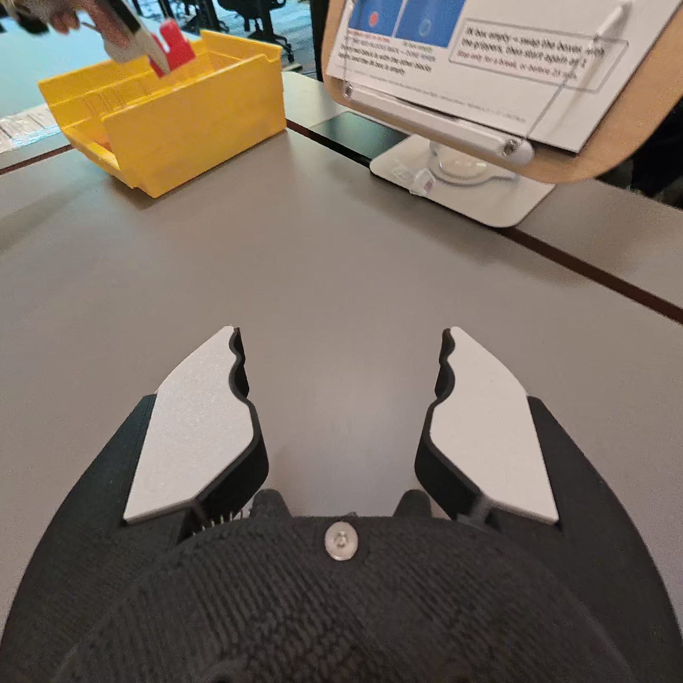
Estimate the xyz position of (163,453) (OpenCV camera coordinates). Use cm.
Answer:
(-4.3, 2.7, 6.9)

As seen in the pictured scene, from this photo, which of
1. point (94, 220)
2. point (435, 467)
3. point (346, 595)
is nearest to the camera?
point (346, 595)

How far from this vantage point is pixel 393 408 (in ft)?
0.77

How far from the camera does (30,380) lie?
26.6 centimetres

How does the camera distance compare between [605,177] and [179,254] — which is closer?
[179,254]

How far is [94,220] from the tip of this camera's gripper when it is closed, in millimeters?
451

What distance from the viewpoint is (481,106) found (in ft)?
0.82

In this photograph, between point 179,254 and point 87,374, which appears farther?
point 179,254

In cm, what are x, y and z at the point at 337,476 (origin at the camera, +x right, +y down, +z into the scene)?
(-0.3, 9.9, 21.0)

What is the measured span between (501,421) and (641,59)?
0.28 metres

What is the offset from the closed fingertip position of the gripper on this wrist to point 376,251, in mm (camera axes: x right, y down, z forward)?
(40, -97, 187)

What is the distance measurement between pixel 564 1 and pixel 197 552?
14.55 inches

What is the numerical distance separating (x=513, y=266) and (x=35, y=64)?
134.8 centimetres

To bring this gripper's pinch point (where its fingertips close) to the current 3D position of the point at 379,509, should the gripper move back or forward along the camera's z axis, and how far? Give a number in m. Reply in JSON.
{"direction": "forward", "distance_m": 0.053}

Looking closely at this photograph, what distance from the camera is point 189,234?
36.7 cm

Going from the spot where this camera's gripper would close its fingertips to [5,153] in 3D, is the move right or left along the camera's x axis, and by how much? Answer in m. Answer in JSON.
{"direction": "left", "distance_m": 0.604}

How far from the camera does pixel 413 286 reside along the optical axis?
0.30 meters

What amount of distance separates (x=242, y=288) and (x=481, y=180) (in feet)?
1.11

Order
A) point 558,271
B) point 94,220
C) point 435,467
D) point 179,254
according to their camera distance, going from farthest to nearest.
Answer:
point 94,220, point 179,254, point 558,271, point 435,467

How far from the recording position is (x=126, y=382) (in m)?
0.26

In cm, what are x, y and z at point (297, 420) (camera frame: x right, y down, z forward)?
(-3.6, 6.4, 23.3)

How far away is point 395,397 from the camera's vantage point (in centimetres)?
23.9

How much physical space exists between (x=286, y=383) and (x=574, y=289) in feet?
0.98

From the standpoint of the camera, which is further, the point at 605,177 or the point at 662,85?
the point at 605,177

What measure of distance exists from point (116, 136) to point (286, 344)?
33.3 cm

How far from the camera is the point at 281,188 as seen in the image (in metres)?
0.41

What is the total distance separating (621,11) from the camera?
0.19 m
